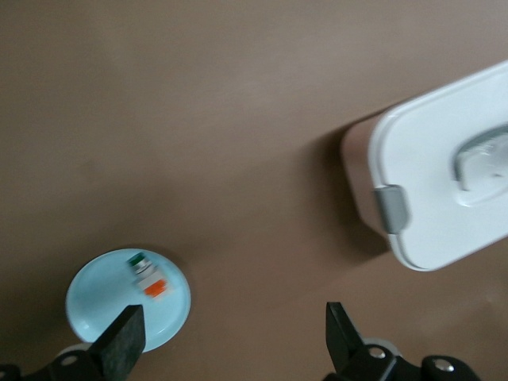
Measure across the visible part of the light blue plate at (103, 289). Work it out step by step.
True size ≈ 18.6 cm
Edge pixels: (69, 288), (189, 308)
Size in the image = √((189 − 69)² + (308 − 288)²) = 122 px
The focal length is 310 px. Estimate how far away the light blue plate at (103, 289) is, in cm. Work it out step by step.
Depth = focal length × true size ÷ size in the image = 310 × 18.6 ÷ 122 = 47.3 cm
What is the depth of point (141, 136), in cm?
46.1
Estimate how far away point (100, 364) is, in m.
0.11
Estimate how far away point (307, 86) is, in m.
0.50
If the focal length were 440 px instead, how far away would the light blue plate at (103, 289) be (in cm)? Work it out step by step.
Depth = focal length × true size ÷ size in the image = 440 × 18.6 ÷ 122 = 67.1 cm
